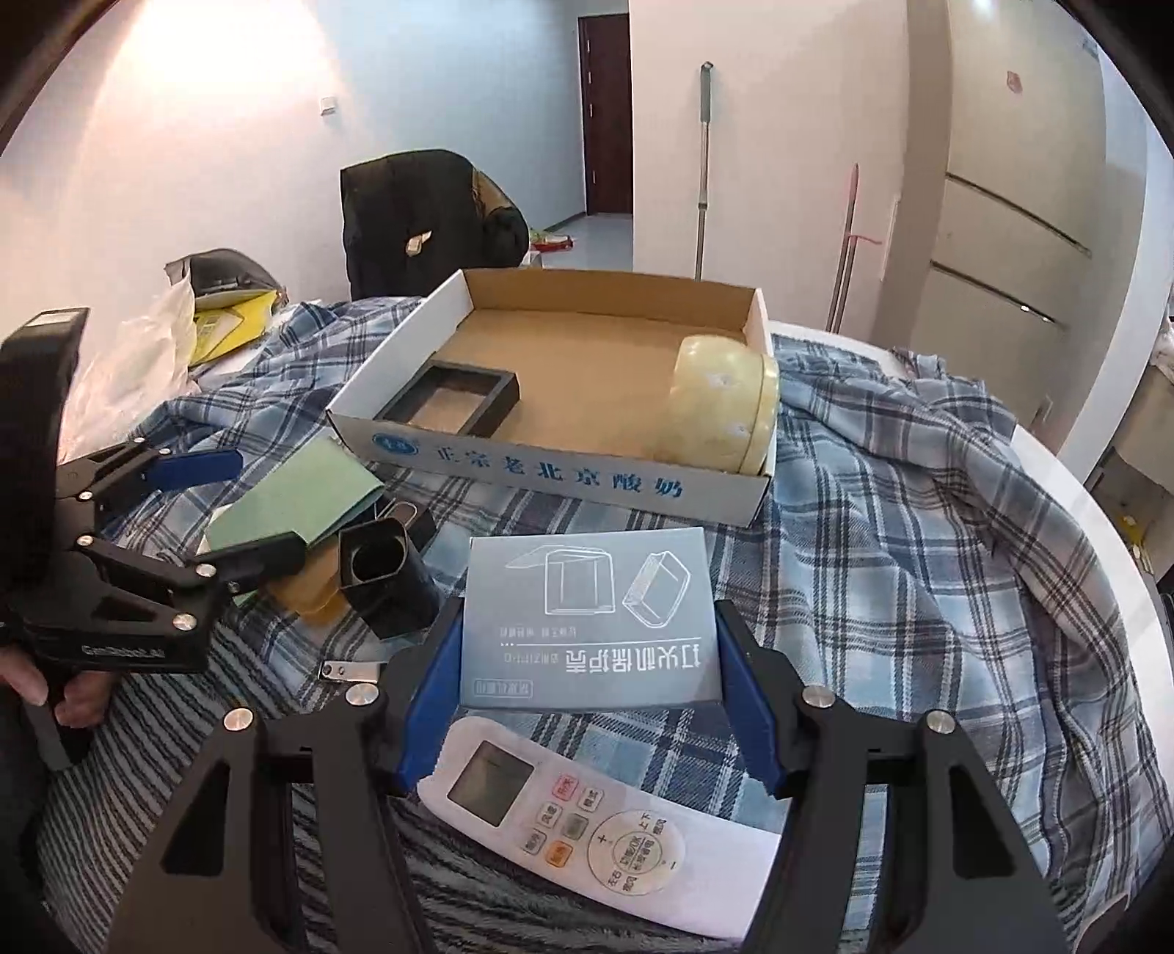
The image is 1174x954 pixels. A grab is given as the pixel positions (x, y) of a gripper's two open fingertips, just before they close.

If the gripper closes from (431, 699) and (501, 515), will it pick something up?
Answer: No

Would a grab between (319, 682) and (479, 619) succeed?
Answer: No

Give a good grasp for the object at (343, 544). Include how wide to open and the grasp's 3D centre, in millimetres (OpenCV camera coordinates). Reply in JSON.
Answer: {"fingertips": [[331, 595], [451, 557]], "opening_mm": 54, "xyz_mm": [-79, 35, 167]}

